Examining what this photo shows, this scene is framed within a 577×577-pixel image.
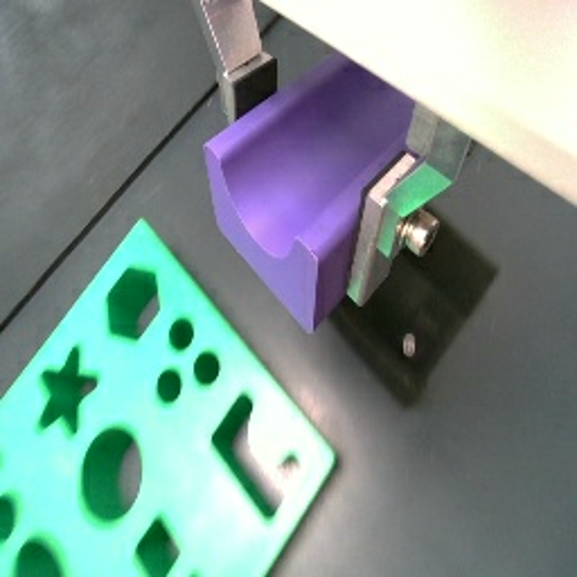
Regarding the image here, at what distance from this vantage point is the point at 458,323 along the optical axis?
0.29 meters

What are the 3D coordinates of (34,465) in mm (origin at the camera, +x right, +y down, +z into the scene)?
(-195, 103, 275)

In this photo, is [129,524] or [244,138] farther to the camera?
[129,524]

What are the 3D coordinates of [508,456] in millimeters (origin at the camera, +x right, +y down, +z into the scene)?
(171, 94, 264)

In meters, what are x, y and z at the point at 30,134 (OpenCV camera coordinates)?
(-0.249, -0.117, 0.347)

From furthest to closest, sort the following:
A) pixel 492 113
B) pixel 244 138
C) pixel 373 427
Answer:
pixel 373 427 > pixel 244 138 > pixel 492 113

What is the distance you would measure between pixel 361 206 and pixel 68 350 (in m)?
0.28

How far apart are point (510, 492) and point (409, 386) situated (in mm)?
104

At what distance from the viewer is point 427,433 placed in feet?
0.91

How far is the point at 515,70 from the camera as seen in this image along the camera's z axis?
6.1 cm

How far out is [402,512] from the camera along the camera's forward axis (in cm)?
26.6

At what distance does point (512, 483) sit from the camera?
0.26 metres

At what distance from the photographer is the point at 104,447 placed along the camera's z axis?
28.8cm

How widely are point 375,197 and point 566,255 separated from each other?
279mm

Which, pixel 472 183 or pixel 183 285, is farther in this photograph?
pixel 472 183

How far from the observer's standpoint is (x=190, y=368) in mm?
274

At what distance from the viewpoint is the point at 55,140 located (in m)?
0.36

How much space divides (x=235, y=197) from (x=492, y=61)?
0.324 ft

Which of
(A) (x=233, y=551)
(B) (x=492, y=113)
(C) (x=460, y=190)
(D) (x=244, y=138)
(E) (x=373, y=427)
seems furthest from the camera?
(C) (x=460, y=190)

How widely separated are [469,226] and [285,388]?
19.9 cm

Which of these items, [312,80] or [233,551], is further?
[233,551]

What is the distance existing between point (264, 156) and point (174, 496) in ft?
0.65

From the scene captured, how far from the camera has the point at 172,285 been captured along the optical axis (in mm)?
296
